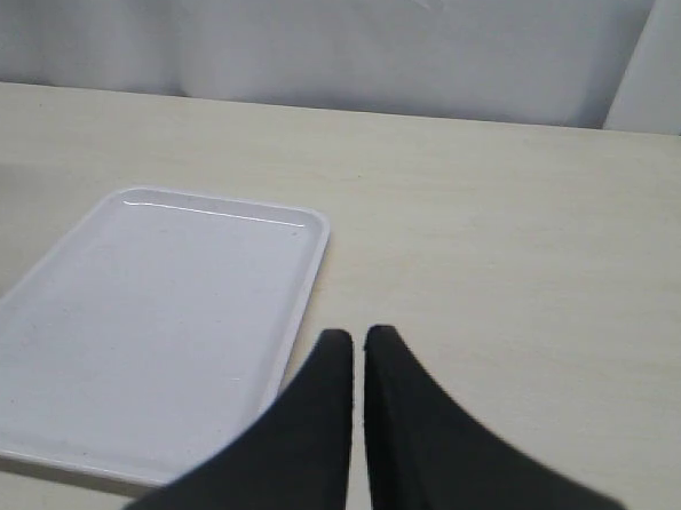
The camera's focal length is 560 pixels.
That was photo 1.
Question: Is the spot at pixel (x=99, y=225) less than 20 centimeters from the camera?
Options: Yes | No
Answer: No

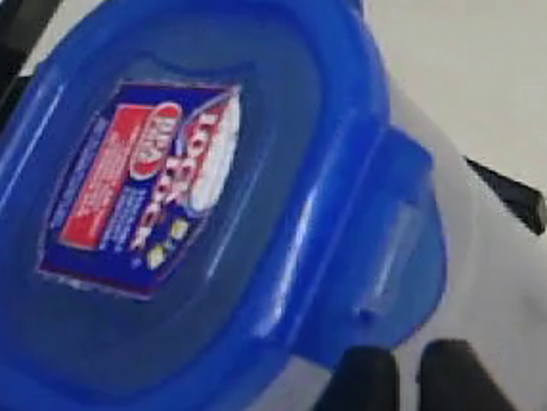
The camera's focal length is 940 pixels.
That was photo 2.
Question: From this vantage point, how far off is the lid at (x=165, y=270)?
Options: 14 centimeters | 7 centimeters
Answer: 14 centimeters

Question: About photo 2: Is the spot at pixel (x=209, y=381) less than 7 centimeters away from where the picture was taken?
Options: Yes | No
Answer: No

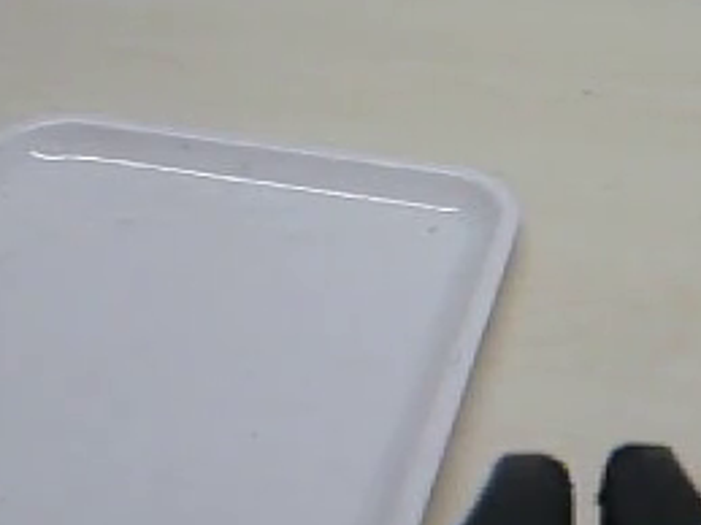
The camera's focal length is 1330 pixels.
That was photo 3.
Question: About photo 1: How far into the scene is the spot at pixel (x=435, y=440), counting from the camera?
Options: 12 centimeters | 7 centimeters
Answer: 7 centimeters

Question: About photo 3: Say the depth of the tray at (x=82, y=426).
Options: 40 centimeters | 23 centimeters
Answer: 40 centimeters

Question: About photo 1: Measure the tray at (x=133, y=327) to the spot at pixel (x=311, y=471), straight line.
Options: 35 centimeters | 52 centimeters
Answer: 35 centimeters

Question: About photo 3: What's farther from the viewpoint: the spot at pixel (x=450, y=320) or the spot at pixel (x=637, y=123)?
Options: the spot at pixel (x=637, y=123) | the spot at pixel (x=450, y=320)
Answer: the spot at pixel (x=637, y=123)

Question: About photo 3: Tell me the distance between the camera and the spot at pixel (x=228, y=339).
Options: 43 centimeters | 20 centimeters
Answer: 43 centimeters

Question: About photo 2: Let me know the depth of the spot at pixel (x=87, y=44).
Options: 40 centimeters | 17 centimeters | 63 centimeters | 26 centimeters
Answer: 17 centimeters

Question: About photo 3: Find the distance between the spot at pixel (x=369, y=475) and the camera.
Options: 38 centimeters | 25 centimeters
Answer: 38 centimeters

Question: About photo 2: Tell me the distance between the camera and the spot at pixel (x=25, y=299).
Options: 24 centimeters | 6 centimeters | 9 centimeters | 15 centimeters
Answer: 15 centimeters

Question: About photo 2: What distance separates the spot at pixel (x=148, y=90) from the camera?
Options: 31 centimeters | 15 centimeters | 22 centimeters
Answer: 15 centimeters

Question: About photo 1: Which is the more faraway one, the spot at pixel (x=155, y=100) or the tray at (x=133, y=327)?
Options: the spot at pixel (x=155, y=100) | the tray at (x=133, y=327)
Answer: the spot at pixel (x=155, y=100)

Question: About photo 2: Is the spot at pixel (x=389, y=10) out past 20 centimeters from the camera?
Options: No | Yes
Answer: Yes

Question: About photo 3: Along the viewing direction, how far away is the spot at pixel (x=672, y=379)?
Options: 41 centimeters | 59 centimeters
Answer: 41 centimeters

